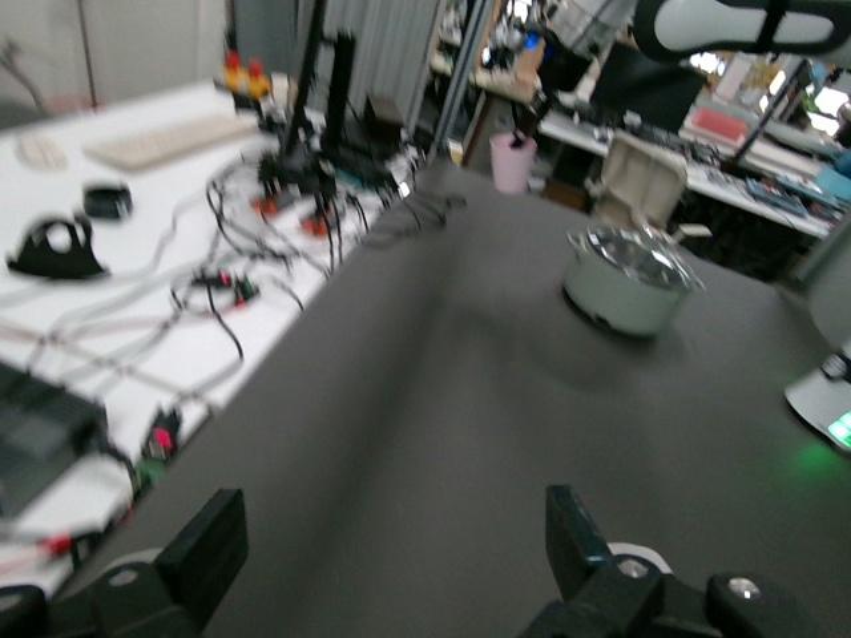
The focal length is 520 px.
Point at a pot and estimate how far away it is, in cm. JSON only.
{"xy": [628, 278], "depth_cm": 99.3}
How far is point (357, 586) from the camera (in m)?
0.520
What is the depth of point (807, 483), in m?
0.859
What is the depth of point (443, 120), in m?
1.532
